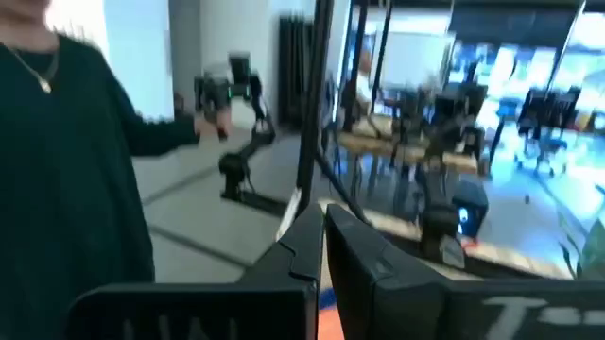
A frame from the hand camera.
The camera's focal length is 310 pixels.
Please report the distance between the lens and the point at [445, 273]. Roughly is fine. Answer: The camera is 75 centimeters from the point at [445, 273].
How far off is the point at [430, 226] from whoever took this picture? Roughly is fine. Answer: Approximately 77 centimeters.
If I'm looking through this camera, how far away is the point at [472, 291]? Roughly is fine. Answer: I'd say 3 centimeters.
Could you estimate how far the point at [132, 81] is from the camera? Roughly is fine. Answer: About 353 centimeters from the camera.
Tell me how far into the scene the point at [395, 63] sits, measured from the camera. Roughly is fine. Answer: It's 346 centimeters away.
